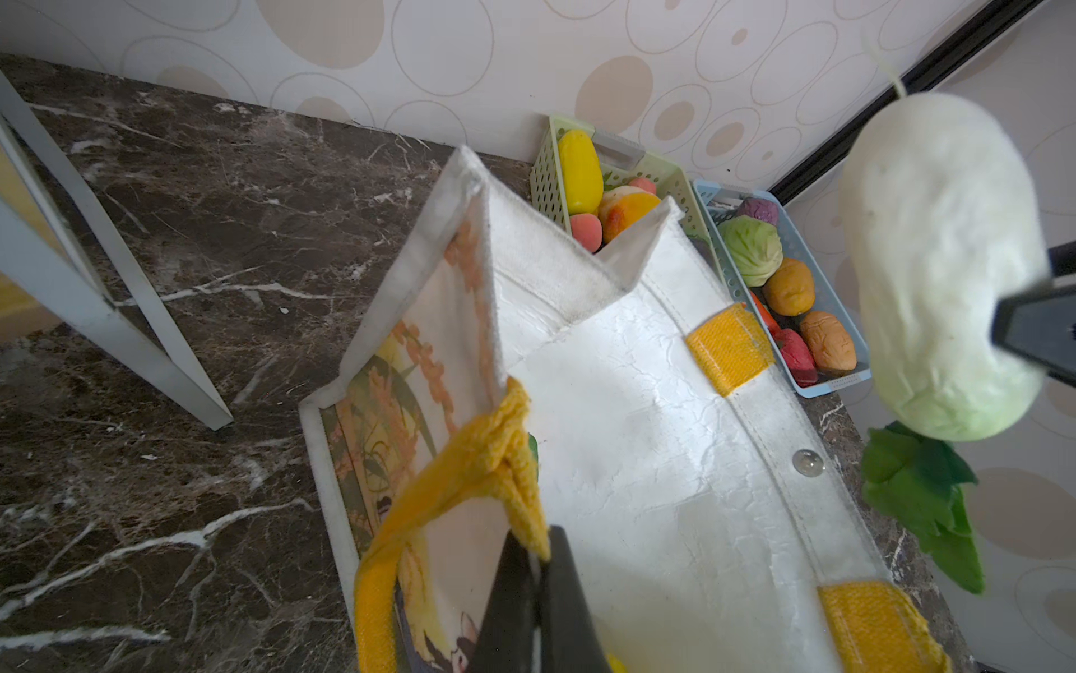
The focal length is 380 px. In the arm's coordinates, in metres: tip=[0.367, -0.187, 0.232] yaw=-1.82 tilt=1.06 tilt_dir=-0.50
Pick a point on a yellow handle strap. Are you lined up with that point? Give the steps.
Yellow handle strap: pixel (483, 466)
Spot straight below the gripper: (401, 570)
Offset right in the picture ~ -0.019 m (measured parallel to the ground, though from here the point appears right of the landing spot)
Offset up in the picture ~ 0.016 m
Picture right, in the arm's axes = (cos(yaw), sin(yaw)) = (cos(-1.82), sin(-1.82)) = (-0.247, -0.969)
Picture up, in the arm's axes = (-sin(yaw), cos(yaw)) = (0.969, -0.247)
Move = offset right * picture right + offset up * picture up = -0.019 * (-0.247, -0.969) + 0.016 * (0.969, -0.247) = (0.020, 0.014) m
Goal = tip + move = (0.367, -0.187) + (0.020, 0.014) = (0.387, -0.173) m
Distance to move = sqrt(0.020**2 + 0.014**2) = 0.024 m
Lined up (within 0.02 m)? 0.024 >= 0.02, so no
